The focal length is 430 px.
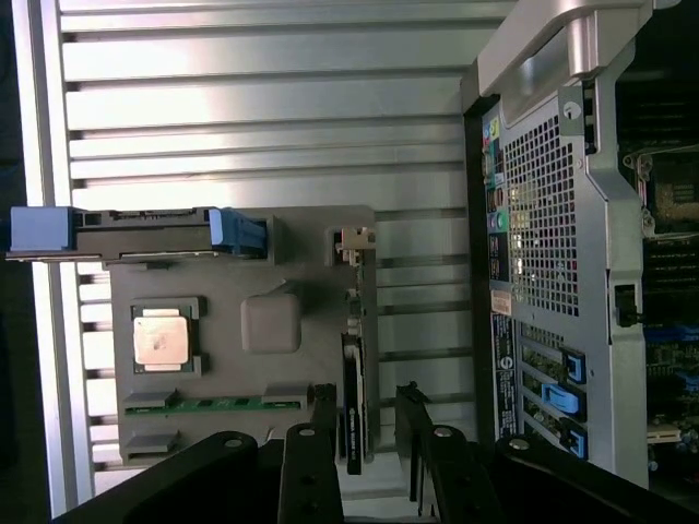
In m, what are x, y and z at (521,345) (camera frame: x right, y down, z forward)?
(0.138, 0.063, 0.342)

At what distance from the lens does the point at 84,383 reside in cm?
36.1

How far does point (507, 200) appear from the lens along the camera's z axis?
0.308 metres

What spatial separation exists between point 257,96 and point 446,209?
7.25 inches

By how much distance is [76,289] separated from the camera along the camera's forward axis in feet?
1.174

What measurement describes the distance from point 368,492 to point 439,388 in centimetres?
11.0

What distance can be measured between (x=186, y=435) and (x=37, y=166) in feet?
0.839

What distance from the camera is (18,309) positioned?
119.9 cm

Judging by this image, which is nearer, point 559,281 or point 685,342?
point 559,281

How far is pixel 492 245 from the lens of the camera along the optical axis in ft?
1.115

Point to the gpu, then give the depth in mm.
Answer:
[352,411], 285 mm

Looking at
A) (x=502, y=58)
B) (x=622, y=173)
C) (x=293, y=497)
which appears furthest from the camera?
(x=622, y=173)

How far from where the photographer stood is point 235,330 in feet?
1.167

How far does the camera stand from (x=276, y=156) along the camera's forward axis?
359 millimetres

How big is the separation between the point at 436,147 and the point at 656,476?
0.327 m

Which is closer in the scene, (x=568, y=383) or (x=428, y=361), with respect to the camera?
(x=568, y=383)

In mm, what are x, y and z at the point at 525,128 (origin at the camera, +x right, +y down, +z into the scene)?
(112, -88, 271)

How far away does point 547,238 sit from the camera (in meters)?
0.253
